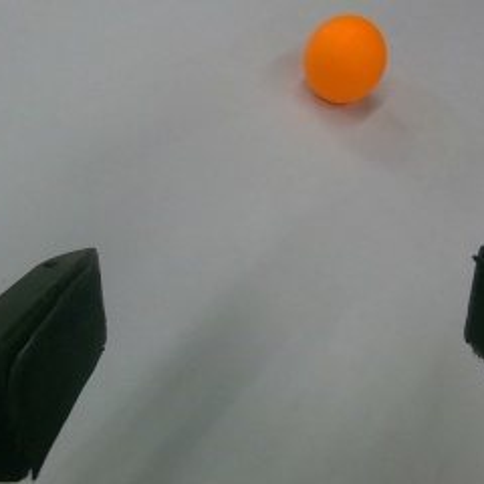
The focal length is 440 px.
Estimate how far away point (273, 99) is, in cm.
22.2
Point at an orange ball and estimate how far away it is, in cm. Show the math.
Location: (347, 45)
Edge pixels: (316, 30), (375, 88)
Size in the image = √((375 − 316)² + (88 − 30)²) = 83 px
Actual size ≈ 3.9 cm
Distance = focal length × actual size ÷ size in the image = 440 × 3.9 ÷ 83 = 20.7 cm
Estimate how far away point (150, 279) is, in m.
0.163
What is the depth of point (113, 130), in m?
0.198
